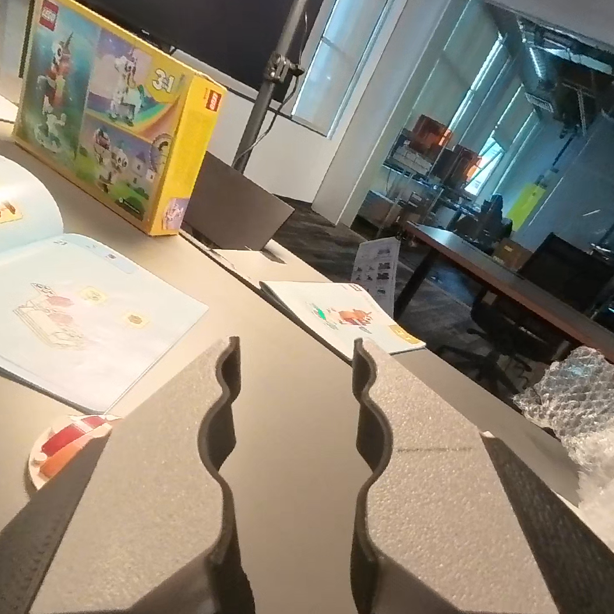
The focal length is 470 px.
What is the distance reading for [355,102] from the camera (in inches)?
211.53

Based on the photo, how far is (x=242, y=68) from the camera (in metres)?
2.046

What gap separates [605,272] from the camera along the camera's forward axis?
2818mm

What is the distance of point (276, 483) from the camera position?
0.760 feet

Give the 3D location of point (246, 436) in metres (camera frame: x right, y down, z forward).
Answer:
(-0.035, 0.076, 0.255)

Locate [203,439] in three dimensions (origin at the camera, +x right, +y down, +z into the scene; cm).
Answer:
(-2.1, 2.8, 9.0)

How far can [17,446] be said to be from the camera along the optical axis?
0.601 ft

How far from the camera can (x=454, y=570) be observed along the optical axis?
0.207ft

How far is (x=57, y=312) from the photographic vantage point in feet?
0.899

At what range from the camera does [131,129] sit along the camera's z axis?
17.48 inches

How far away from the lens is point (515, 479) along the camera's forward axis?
0.081 meters
